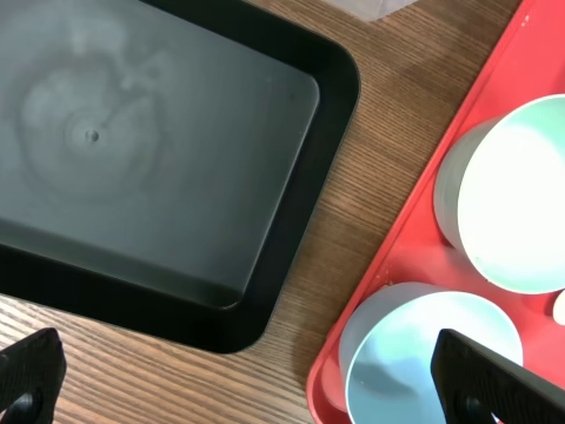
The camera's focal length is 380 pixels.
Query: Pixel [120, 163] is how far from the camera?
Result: 22.8 cm.
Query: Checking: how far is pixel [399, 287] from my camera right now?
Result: 26.8 cm.
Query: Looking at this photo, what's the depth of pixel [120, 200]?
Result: 23.2 cm.
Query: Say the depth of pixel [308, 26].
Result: 23.8 cm.
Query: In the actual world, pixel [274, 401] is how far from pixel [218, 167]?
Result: 17.9 cm.
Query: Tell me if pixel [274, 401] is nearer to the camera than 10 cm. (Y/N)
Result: N.
